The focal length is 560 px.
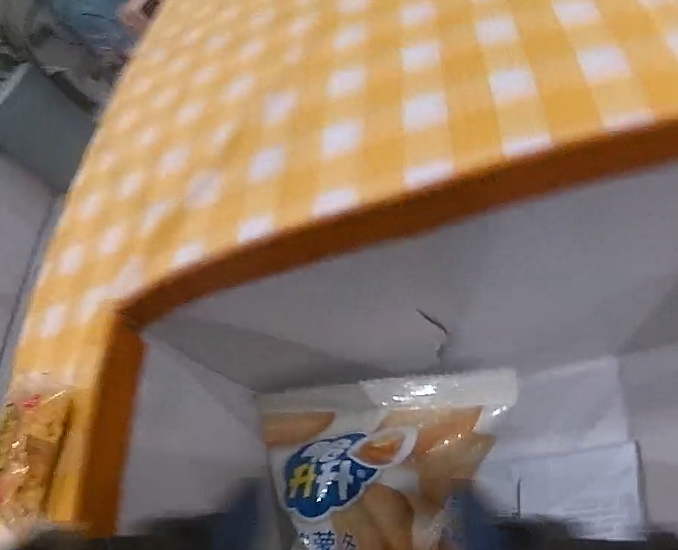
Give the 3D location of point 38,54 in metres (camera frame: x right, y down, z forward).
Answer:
(-1.230, -0.955, 1.936)

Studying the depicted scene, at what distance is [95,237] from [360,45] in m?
0.259

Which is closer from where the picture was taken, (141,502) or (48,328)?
(141,502)

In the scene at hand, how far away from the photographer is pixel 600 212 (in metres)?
0.130

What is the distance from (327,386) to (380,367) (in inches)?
0.93

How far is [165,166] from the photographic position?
42.9 cm

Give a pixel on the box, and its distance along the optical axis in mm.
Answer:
[444, 215], 135 mm

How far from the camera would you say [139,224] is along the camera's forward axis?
0.402 metres

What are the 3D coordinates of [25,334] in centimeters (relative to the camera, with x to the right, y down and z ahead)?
(-27.1, 4.2, 42.6)

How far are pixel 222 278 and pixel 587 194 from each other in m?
0.100

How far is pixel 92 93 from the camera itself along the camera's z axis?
202.1 cm

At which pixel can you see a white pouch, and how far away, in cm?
[384, 454], 19.5 cm

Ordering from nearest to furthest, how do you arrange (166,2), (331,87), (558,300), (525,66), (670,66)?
(558,300) < (670,66) < (525,66) < (331,87) < (166,2)

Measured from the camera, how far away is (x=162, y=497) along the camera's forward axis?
0.155m

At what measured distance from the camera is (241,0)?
568 mm

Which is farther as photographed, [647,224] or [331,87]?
[331,87]

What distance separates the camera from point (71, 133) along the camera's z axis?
1.517 m

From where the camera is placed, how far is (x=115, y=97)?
1.997 ft

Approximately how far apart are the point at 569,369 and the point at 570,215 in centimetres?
7.7
